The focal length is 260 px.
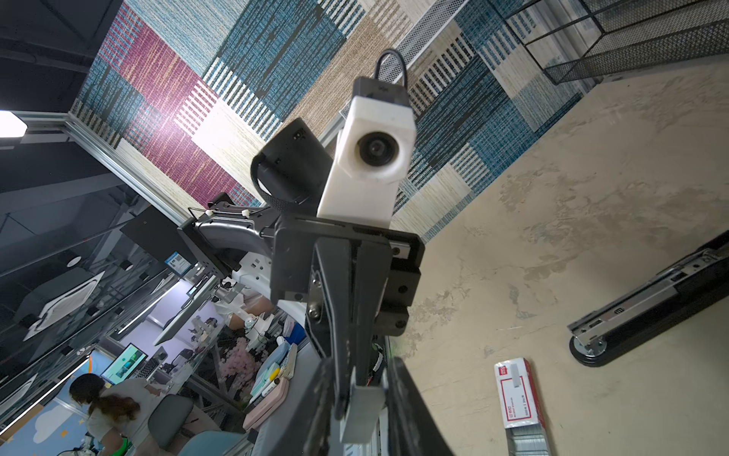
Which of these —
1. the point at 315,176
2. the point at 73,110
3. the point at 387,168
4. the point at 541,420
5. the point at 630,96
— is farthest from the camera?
the point at 73,110

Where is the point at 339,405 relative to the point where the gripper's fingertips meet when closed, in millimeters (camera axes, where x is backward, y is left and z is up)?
(-3, 7, -14)

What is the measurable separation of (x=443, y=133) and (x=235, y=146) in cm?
57.9

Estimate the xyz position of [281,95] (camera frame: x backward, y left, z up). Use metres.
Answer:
(-0.675, 0.207, 0.319)

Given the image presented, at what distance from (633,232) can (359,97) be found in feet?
1.336

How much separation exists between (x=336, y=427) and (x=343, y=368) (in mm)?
511

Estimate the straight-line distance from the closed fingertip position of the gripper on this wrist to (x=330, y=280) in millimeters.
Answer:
48

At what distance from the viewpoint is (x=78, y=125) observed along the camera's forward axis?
696 mm

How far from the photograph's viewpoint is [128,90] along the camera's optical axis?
0.672 meters

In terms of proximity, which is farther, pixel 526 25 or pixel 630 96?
pixel 526 25

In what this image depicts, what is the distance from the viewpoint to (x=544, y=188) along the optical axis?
0.505m

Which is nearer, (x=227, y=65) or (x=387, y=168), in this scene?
(x=387, y=168)

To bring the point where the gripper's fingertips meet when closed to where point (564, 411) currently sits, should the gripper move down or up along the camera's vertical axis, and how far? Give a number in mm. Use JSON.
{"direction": "down", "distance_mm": 130}

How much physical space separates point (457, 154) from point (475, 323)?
0.457m

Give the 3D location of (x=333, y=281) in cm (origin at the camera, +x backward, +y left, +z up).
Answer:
(-13.4, 1.4, -2.8)

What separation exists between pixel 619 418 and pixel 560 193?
34.0 cm

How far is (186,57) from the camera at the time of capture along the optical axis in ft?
2.123

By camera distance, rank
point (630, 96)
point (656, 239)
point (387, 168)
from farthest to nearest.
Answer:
point (630, 96) > point (656, 239) > point (387, 168)

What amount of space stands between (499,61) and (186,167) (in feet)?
2.905

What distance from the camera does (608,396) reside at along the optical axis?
247 mm

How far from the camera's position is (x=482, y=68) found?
0.652 m

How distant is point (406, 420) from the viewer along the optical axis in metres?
0.065

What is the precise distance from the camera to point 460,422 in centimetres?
33.7

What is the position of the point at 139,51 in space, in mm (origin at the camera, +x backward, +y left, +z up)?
(-643, 556, 409)

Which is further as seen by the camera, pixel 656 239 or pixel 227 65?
pixel 227 65

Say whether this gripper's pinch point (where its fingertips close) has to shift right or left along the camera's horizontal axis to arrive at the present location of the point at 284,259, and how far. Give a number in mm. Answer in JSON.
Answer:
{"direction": "left", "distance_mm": 47}

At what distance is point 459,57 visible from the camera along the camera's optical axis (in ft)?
2.120
